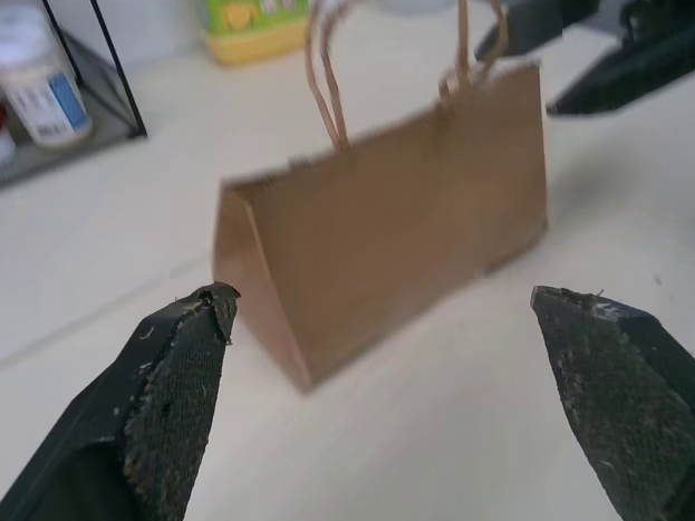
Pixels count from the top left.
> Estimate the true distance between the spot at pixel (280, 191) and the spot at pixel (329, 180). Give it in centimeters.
2.5
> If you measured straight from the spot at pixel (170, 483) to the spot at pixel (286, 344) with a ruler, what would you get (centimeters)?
16.8
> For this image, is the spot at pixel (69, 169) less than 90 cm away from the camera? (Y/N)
Y.
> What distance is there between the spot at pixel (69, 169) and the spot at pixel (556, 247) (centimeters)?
44.4
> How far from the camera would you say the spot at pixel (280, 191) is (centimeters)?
19.0
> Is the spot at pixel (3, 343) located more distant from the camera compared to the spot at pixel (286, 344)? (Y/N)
Y.
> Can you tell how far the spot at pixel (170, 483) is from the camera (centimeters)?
6.7
